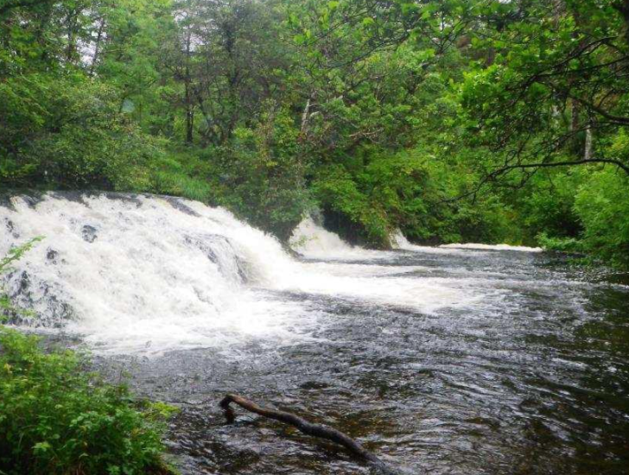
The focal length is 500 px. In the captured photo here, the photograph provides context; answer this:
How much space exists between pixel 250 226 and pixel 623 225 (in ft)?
35.9

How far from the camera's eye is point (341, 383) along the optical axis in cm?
570

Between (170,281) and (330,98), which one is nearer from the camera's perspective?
(170,281)

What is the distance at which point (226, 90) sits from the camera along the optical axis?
20651mm

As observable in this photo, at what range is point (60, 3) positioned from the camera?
1268 centimetres

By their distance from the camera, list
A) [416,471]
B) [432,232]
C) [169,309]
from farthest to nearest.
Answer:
1. [432,232]
2. [169,309]
3. [416,471]

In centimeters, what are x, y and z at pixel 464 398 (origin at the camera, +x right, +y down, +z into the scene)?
(156, 168, 529)

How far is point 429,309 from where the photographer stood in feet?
31.2

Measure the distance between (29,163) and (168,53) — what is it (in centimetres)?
906

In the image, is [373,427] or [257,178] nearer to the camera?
[373,427]

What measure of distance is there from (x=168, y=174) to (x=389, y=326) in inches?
448

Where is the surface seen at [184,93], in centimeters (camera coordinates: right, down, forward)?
(-562, -621, 2129)

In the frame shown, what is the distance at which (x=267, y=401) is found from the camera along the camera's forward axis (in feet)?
16.8

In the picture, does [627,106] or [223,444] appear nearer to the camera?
[223,444]

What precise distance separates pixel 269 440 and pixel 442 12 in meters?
3.82

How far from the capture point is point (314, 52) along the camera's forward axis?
163 inches

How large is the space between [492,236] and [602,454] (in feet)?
87.3

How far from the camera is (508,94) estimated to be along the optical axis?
4.82 meters

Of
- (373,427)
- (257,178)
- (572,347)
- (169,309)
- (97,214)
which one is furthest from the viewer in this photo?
(257,178)

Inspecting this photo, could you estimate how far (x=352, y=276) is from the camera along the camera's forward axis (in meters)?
13.8

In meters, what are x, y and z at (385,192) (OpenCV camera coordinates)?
(3.32, -2.12, 23.41)

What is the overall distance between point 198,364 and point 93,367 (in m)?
1.23

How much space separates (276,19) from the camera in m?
19.4
